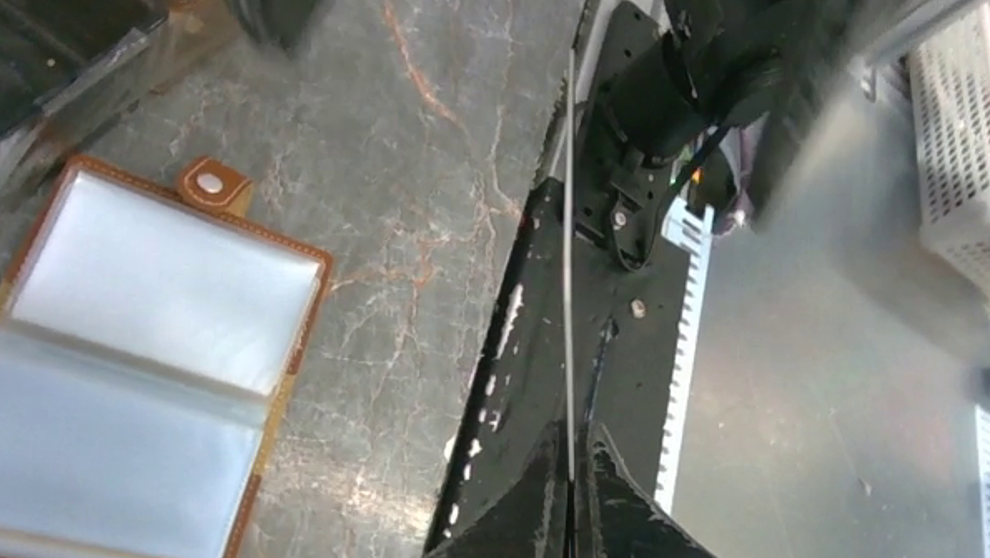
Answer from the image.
(1) Measure the sideways offset of the card holder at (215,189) from the jaws. Report lengths in m. Answer in JSON. Count right as positive.
Solution: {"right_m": -0.141}
(2) How far in the gripper's pointing direction does the card holder lie beyond the fingertips? Report lengths in m. Answer in JSON.
Solution: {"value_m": 0.146}
